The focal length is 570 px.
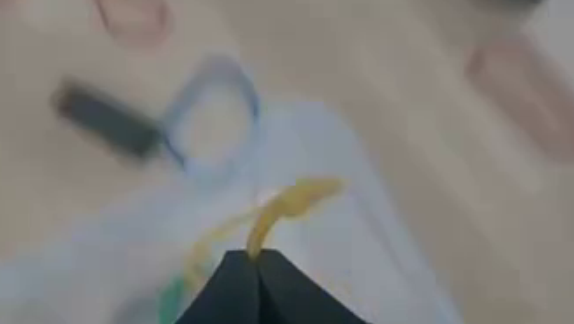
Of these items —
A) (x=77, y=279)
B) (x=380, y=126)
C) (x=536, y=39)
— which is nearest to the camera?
(x=77, y=279)

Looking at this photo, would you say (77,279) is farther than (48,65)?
No

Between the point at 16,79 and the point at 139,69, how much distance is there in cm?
7.0

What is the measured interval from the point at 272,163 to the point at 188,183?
4.7 centimetres

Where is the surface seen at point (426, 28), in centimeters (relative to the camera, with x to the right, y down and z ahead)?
(7.7, -7.5, 34.9)

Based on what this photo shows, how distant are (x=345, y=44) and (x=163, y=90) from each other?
0.11m

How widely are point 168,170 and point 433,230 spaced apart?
14.6cm

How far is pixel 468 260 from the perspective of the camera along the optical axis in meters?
0.32

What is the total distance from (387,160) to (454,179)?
3.7 centimetres

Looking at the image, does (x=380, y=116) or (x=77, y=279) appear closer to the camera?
(x=77, y=279)

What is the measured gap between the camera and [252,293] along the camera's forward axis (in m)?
0.09

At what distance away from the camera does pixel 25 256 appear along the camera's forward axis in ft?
0.93

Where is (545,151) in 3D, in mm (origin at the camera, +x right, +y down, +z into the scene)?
(139, -5, 344)

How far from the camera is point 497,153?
33.9cm

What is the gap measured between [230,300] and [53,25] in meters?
0.28

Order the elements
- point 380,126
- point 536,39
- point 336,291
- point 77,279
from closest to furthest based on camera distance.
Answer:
point 77,279, point 336,291, point 380,126, point 536,39

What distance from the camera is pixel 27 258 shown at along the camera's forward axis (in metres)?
0.28

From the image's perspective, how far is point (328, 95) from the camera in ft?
1.08

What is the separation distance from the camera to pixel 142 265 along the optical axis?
29.1 centimetres

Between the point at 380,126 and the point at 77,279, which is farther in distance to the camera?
the point at 380,126

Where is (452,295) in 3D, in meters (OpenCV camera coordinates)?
(0.085, 0.071, 0.318)

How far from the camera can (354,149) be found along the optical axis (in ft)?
1.07

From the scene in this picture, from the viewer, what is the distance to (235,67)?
12.79 inches
